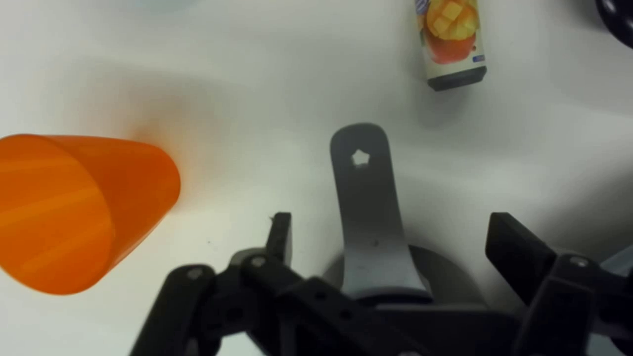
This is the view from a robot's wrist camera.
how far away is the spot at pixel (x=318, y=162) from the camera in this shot 220 mm
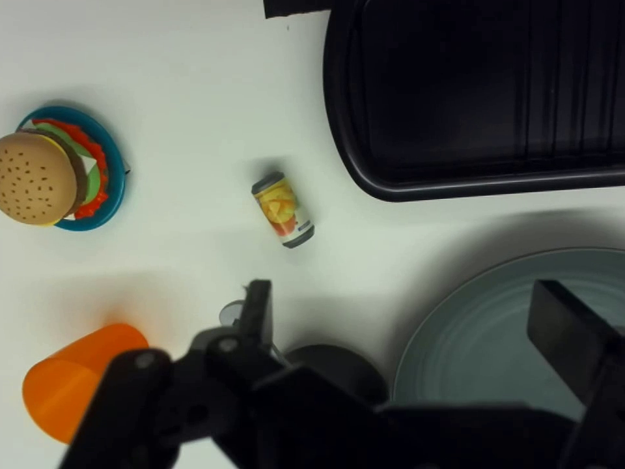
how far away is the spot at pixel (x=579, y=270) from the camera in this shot 336 mm
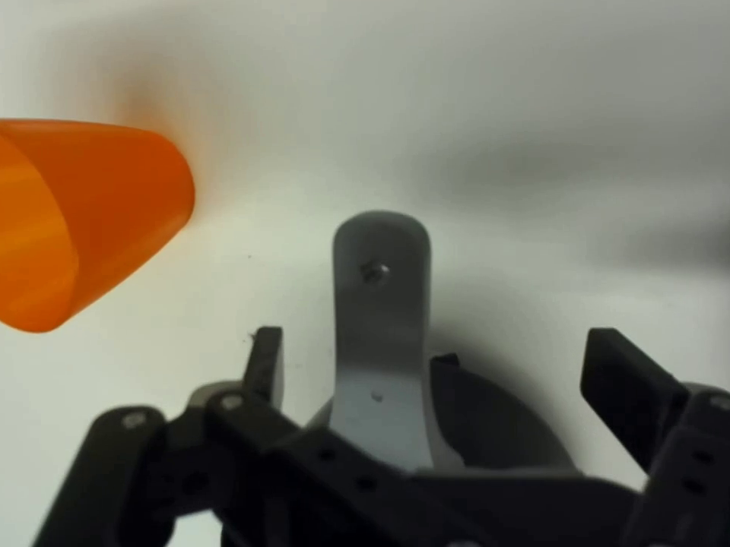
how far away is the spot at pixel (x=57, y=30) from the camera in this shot 245 mm
